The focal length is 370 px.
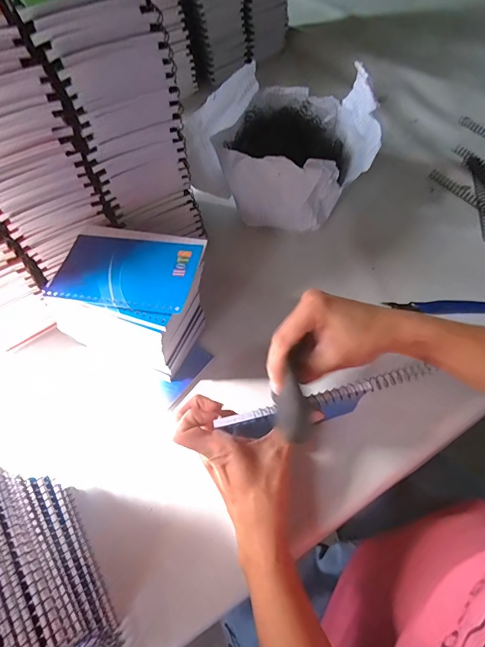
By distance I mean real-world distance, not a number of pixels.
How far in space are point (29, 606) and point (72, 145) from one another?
0.338 meters

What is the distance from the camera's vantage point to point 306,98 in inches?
20.36

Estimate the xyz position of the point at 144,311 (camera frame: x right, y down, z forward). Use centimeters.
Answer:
(-8.5, -1.1, 32.0)

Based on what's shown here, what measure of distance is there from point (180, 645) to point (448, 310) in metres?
0.409

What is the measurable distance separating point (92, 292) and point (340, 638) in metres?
0.393

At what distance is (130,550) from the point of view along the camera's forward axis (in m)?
0.327

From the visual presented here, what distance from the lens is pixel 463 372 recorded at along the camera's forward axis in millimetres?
311

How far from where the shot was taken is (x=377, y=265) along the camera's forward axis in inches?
17.77

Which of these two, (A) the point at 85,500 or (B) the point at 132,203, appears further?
(B) the point at 132,203

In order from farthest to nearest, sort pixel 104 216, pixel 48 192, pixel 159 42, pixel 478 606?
pixel 104 216 > pixel 48 192 > pixel 159 42 > pixel 478 606

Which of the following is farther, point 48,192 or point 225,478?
point 48,192

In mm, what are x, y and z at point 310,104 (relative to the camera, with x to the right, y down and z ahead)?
(95, -307, 520)

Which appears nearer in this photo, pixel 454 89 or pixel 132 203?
pixel 132 203

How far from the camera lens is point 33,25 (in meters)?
0.255

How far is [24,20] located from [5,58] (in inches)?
1.11

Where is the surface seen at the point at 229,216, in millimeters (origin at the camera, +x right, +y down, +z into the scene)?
(-18, -145, 505)

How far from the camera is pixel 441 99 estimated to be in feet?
2.030

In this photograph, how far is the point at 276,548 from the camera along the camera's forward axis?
0.276 meters

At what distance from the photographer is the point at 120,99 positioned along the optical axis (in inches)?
12.33

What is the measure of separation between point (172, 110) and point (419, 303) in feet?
1.081

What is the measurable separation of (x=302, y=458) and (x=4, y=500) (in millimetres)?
241

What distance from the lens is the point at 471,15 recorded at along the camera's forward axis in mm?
729

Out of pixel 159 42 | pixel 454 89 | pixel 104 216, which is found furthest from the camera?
pixel 454 89
